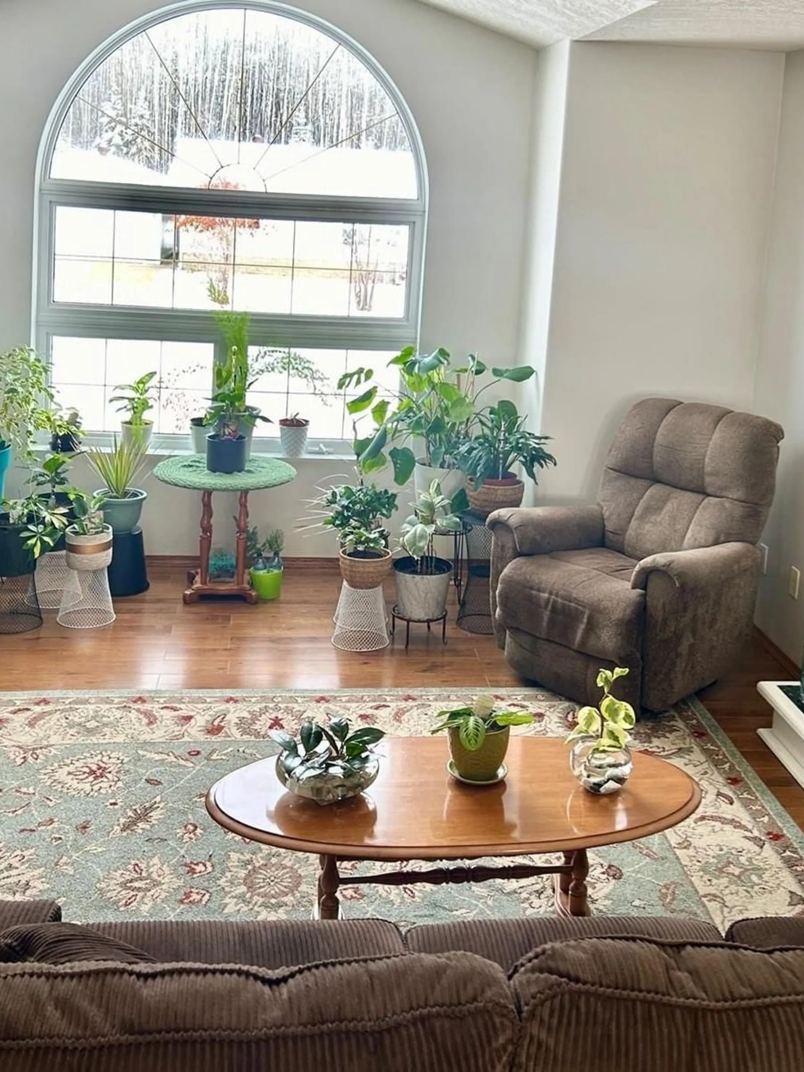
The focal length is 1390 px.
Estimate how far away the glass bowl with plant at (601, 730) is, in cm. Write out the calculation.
Edges: (607, 668), (596, 794)
Actual size ≈ 28.1 cm
Size in pixels = √((607 - 596)² + (794 - 668)²) = 126 px
Depth = focal length · actual size / size in pixels = 1390 · 28.1 / 126 = 310.0 cm
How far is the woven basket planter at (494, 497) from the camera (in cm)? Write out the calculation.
Edges: (466, 496), (524, 490)
Actual size ≈ 23.7 cm
Size in pixels = √((524 - 466)² + (496 - 490)²) = 58 px
Depth = focal length · actual size / size in pixels = 1390 · 23.7 / 58 = 568.0 cm
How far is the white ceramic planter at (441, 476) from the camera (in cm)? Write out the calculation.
Edges: (413, 479), (465, 480)
Actual size ≈ 22.1 cm
Size in pixels = √((465 - 413)² + (480 - 479)²) = 52 px
Depth = focal length · actual size / size in pixels = 1390 · 22.1 / 52 = 590.8 cm
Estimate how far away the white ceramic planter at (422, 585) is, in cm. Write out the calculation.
Edges: (423, 557), (423, 621)
Actual size ≈ 24.7 cm
Size in pixels = 621 - 557 = 64 px
Depth = focal length · actual size / size in pixels = 1390 · 24.7 / 64 = 536.5 cm
